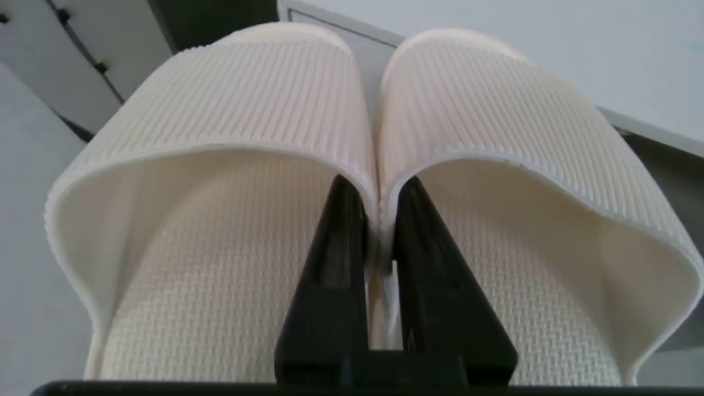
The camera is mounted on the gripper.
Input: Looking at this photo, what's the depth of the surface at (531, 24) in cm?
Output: Maybe 34.7 cm.
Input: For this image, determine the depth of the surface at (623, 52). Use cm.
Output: 32.6 cm, roughly.
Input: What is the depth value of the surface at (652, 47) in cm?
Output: Roughly 33.1 cm.
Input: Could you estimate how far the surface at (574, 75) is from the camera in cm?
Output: Maybe 30.6 cm.
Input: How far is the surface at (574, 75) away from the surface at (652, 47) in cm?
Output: I get 9.8 cm.
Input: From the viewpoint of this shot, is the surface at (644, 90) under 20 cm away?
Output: No
